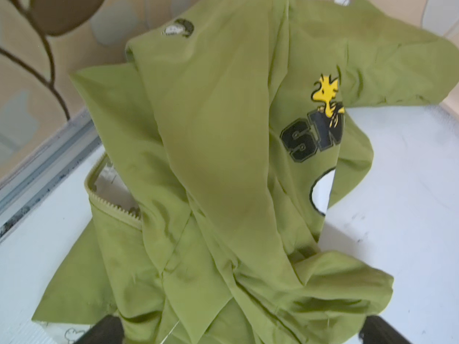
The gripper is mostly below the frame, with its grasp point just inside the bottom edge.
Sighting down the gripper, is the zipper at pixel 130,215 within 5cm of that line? nope
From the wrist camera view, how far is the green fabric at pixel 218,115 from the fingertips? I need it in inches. The green fabric at pixel 218,115 is 6.7in away.
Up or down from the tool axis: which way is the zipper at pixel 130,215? Move down.
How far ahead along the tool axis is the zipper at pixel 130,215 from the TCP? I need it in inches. 5.3in forward.
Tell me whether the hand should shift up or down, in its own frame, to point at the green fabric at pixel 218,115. It's up.
